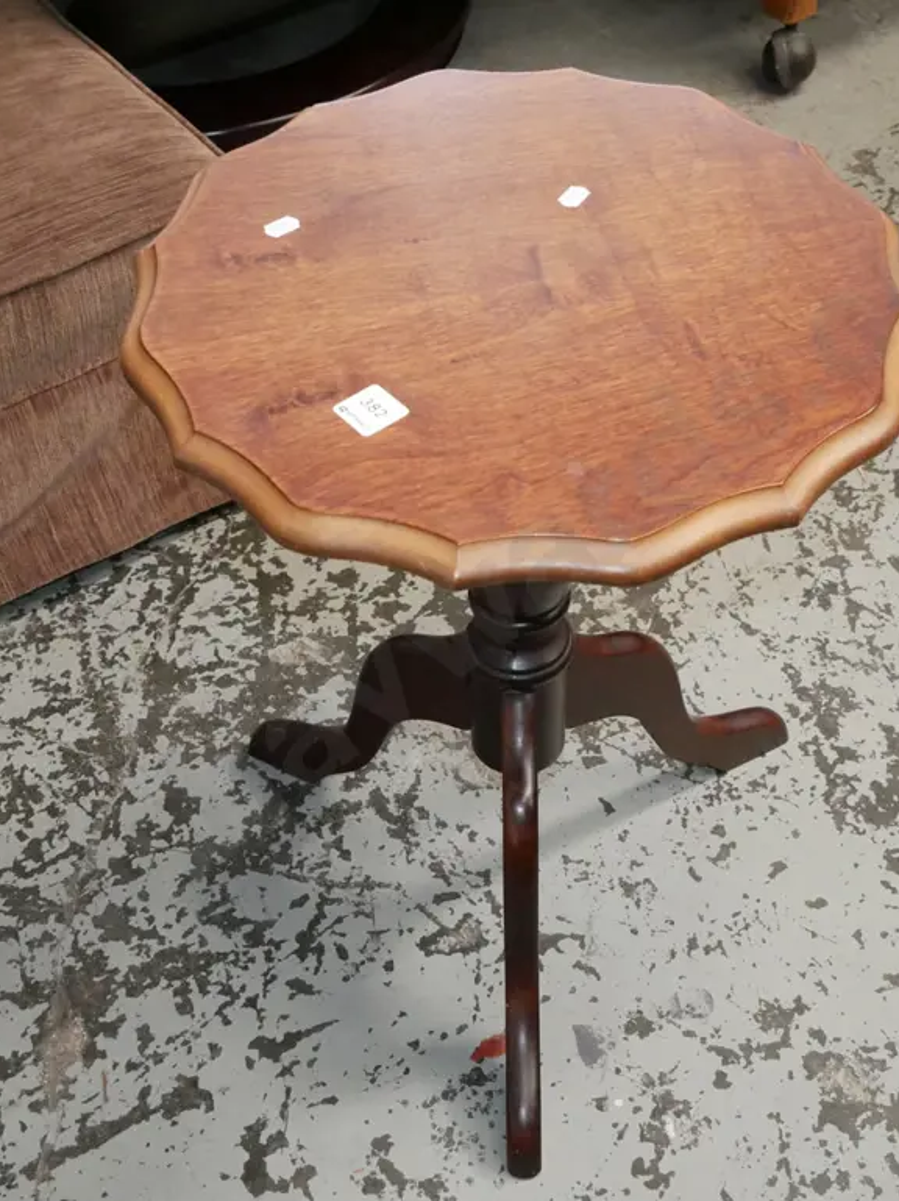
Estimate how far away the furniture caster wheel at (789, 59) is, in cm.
195.2
